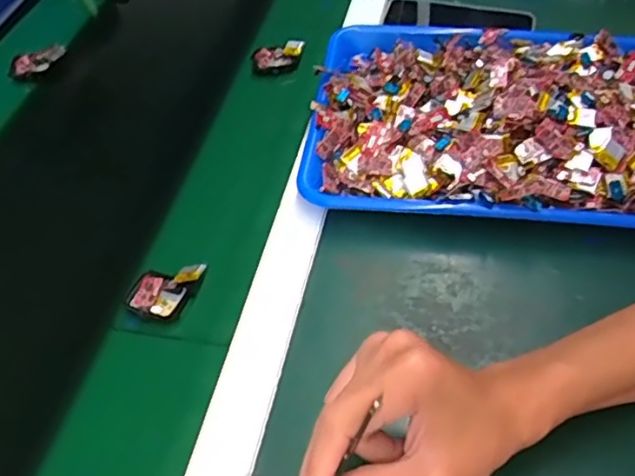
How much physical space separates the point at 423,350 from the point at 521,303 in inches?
7.16

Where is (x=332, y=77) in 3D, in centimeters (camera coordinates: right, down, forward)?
(1.4, -14.5, 56.1)

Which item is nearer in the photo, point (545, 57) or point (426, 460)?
point (426, 460)

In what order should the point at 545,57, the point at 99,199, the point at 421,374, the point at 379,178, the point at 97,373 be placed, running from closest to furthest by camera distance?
the point at 421,374
the point at 97,373
the point at 379,178
the point at 545,57
the point at 99,199

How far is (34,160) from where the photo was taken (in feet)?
4.49

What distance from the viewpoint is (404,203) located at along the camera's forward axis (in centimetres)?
48.4

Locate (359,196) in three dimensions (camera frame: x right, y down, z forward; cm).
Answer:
(3.4, -3.3, 49.4)

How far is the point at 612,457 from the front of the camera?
1.230ft

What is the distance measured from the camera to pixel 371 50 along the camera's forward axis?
63.5 cm

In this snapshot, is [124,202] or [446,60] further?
[124,202]

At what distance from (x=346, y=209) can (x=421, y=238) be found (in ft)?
0.21

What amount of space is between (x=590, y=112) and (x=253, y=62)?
346 millimetres

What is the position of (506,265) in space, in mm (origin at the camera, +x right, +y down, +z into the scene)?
(147, 21, 472)

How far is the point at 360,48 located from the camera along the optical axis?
2.097ft

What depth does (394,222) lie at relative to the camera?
489mm

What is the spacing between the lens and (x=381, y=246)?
0.49 meters

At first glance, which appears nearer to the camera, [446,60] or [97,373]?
[97,373]

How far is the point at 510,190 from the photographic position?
465 millimetres

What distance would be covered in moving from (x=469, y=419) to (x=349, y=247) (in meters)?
0.21

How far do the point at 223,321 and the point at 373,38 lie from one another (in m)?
0.34

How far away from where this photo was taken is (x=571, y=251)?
0.47 metres

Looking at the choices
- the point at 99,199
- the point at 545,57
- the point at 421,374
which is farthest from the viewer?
the point at 99,199

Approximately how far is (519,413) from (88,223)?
1.28 m
